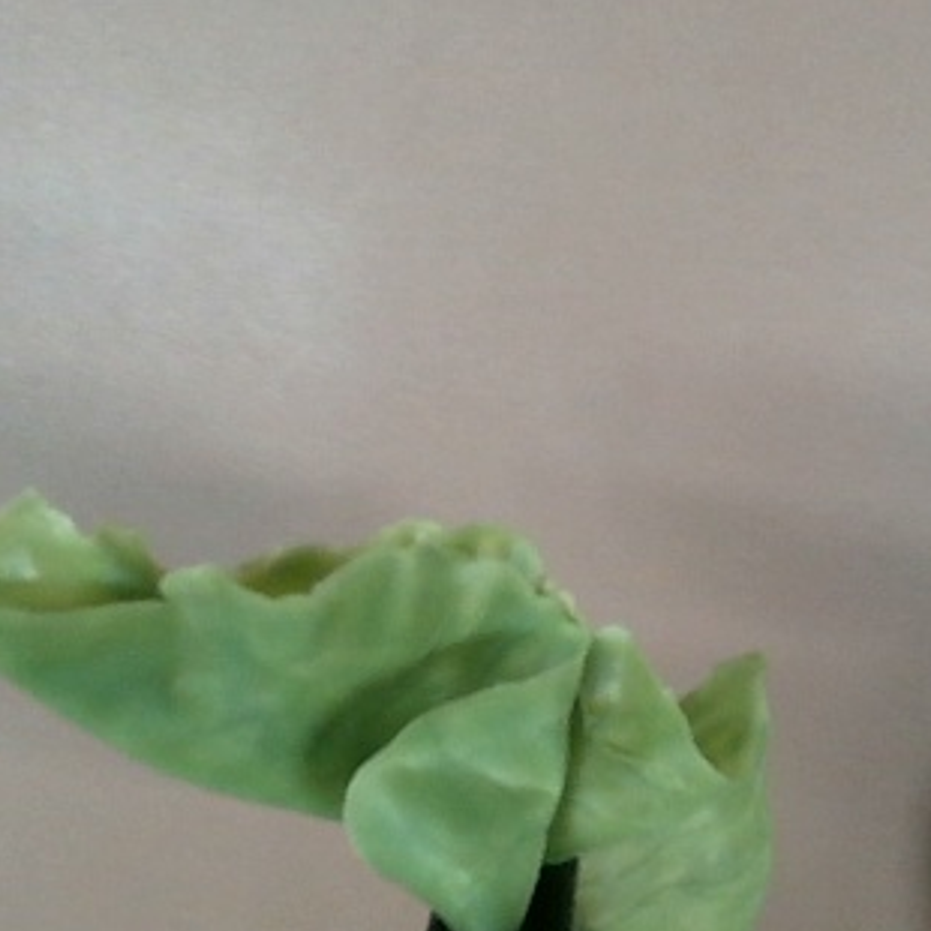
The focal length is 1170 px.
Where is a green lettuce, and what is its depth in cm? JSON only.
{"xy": [403, 686], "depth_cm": 13.9}
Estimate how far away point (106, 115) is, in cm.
32.2
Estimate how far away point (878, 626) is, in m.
0.35
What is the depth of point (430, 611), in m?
0.14
